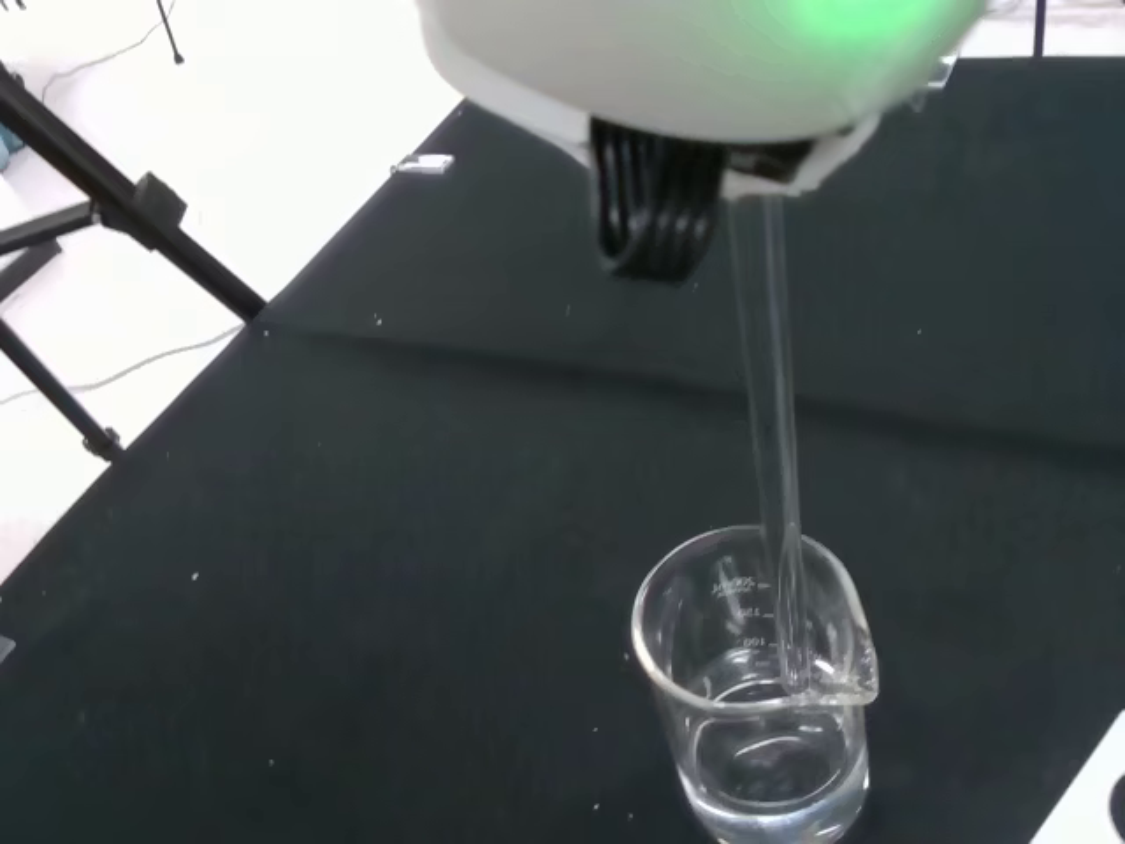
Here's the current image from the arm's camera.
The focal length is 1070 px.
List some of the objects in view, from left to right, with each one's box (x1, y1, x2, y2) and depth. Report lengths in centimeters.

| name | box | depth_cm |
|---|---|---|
| black metal tripod | [0, 65, 265, 461] | 65.8 |
| clear glass beaker | [631, 526, 877, 844] | 32.6 |

